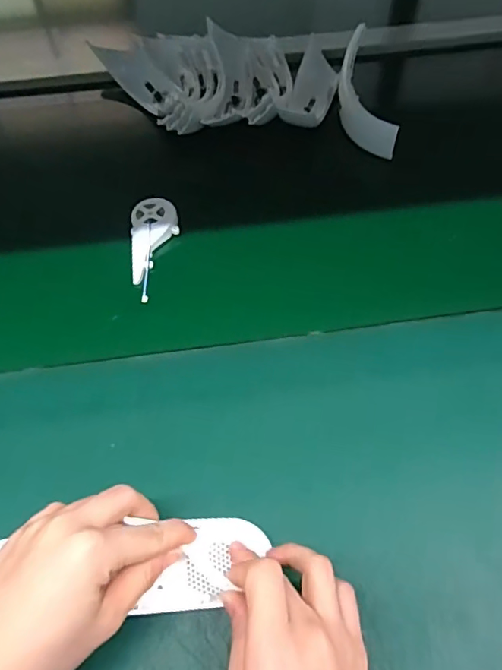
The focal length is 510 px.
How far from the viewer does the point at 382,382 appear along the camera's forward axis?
404mm

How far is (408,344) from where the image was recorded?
423 millimetres

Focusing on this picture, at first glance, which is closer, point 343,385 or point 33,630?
point 33,630

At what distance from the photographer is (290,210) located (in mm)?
657

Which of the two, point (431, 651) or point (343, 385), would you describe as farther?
point (343, 385)

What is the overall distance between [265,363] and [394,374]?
4.15 inches

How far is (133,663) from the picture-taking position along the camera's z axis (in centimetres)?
31.3

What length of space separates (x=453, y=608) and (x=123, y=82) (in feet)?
2.108

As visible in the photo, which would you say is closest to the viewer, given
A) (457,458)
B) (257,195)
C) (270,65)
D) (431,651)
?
(431,651)

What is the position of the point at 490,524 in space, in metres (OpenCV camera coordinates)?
(0.166, 0.131, 0.349)

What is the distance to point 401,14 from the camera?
106.1 centimetres

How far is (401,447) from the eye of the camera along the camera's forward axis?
1.247 feet

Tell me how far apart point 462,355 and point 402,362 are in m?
0.053

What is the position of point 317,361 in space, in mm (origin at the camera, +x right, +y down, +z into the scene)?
(55, 22, 418)

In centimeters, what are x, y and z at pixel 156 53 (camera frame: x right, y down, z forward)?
(-11.8, -35.0, 63.7)

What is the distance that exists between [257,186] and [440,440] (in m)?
0.402

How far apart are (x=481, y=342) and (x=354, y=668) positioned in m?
0.274

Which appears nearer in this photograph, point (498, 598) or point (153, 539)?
point (153, 539)

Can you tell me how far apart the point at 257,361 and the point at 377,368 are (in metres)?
0.098

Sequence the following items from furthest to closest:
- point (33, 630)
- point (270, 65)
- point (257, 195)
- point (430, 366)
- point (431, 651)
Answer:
point (257, 195), point (270, 65), point (430, 366), point (431, 651), point (33, 630)

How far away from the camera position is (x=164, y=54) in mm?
631

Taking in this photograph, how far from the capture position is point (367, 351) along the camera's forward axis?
41.8 centimetres

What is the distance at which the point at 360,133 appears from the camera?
55.2 cm
